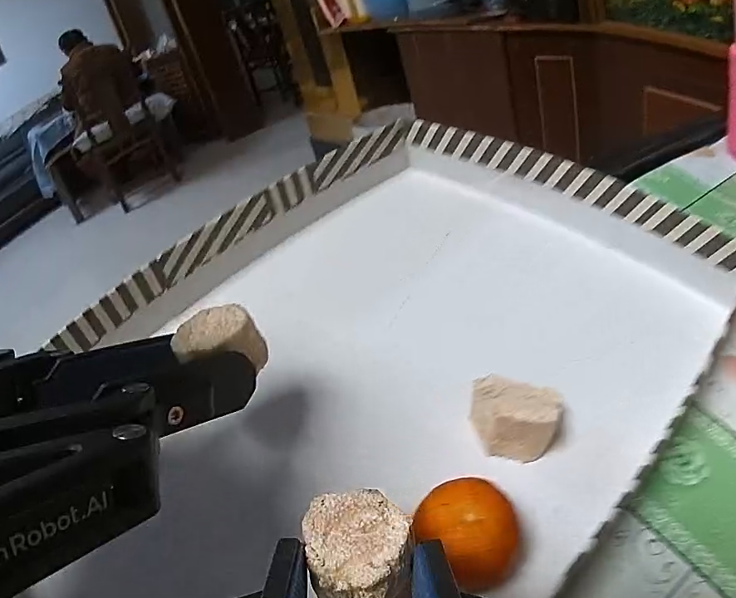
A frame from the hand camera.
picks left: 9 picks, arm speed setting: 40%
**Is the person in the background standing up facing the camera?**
No, the person is seated with their back to the camera.

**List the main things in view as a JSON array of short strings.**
["white tray with striped rim", "orange round fruit", "pale rough chunks", "black gripper fingers", "black robot arm", "person seated at a table", "wooden chair", "brown wooden cabinet", "green and white patterned surface"]

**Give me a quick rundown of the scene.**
A white tray with a striped rim holds an orange round fruit and a pale rough chunk, with more pale chunks at the black grippers. Behind it is a room with brown wooden furniture and a person seated at a table.

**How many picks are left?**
There are 9 picks left.

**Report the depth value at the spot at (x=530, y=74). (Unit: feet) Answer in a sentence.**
The range from the camera to the spot at (x=530, y=74) is 4.1 feet.

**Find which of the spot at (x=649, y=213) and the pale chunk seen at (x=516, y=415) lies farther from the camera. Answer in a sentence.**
Comparing the pale chunk seen at (x=516, y=415) and the spot at (x=649, y=213), the more distant object is the spot at (x=649, y=213).

